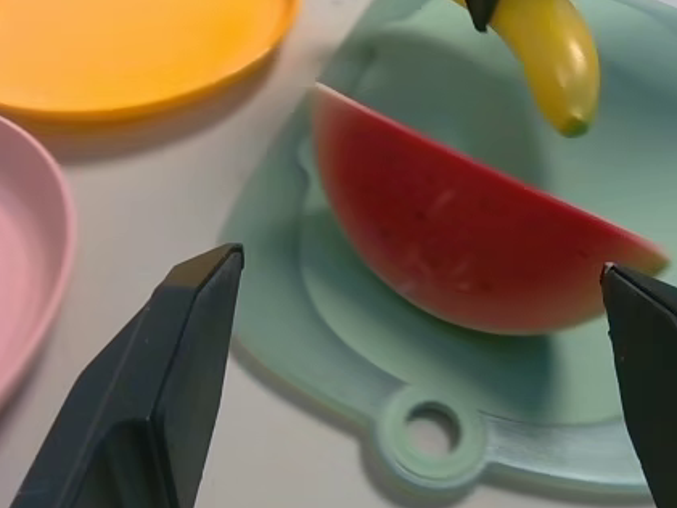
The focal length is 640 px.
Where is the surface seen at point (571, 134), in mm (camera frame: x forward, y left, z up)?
(258, -97, 50)

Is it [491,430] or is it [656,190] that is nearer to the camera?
[491,430]

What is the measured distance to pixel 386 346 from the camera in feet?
0.69

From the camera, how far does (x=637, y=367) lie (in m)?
0.11

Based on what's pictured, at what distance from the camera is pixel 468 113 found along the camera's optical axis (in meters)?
0.30

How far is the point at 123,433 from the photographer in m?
0.08

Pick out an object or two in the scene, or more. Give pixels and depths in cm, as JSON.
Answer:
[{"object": "watermelon wedge", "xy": [475, 233], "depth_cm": 18.6}]

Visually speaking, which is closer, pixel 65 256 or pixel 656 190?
pixel 65 256

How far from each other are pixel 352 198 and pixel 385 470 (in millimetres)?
84

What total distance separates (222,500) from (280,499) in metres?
0.02

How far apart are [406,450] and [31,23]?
11.64 inches

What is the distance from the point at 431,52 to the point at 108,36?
0.17 meters

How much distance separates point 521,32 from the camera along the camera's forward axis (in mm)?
278

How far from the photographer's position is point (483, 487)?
0.18 metres

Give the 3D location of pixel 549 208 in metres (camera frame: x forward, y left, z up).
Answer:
(0.170, -0.057, 0.012)

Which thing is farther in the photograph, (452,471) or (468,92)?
(468,92)

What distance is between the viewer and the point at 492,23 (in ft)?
0.97

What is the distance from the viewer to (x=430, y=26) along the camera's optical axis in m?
0.35
